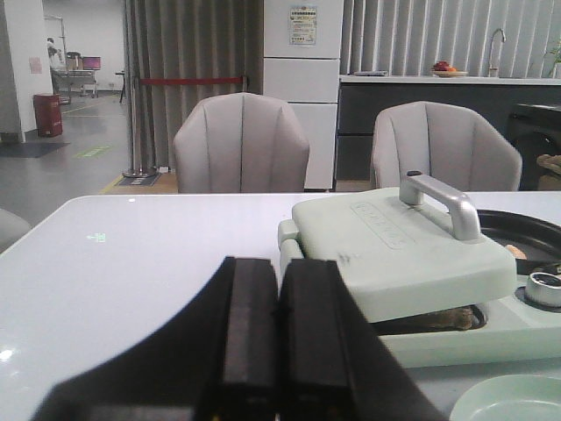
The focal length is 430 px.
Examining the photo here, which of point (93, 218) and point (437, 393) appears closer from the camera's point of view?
point (437, 393)

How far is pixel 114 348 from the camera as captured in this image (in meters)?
0.43

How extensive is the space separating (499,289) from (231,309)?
0.34 m

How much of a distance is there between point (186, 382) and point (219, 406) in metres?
0.01

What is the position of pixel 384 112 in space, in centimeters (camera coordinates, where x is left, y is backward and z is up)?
(-34.2, -142.9, 26.0)

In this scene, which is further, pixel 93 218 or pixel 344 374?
pixel 93 218

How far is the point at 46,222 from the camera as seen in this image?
0.75 meters

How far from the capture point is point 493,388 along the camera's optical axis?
359mm

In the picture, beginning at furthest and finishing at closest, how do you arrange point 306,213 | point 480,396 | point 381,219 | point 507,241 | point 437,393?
1. point 507,241
2. point 306,213
3. point 381,219
4. point 437,393
5. point 480,396

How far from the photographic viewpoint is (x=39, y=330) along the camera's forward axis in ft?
1.49

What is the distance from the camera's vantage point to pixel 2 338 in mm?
437

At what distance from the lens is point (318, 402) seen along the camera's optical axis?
70mm

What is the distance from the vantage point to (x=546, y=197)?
0.96 meters

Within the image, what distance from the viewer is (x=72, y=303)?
1.652 feet

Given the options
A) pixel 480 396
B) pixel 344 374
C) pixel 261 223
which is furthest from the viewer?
pixel 261 223

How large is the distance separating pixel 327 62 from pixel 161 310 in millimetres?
2996

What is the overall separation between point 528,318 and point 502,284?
2.20 inches

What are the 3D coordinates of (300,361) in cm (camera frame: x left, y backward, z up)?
(-0.3, -7.5, -3.0)

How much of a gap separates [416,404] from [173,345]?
0.04 m

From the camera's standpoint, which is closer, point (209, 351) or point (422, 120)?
point (209, 351)

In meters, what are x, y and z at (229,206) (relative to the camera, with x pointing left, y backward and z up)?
(0.104, -0.855, -0.031)

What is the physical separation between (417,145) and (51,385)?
127.0 centimetres

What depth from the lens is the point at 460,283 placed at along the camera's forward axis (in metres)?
0.36
